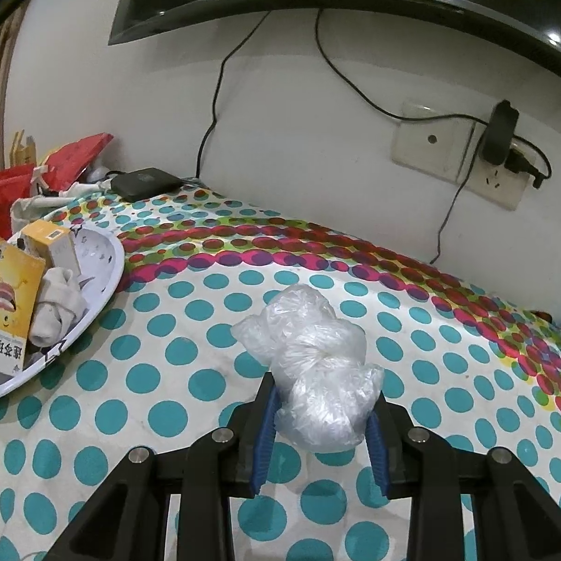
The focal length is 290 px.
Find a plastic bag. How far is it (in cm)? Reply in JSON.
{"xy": [314, 352], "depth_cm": 10.6}
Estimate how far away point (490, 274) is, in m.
0.336
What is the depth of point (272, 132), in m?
0.343
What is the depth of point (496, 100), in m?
0.216
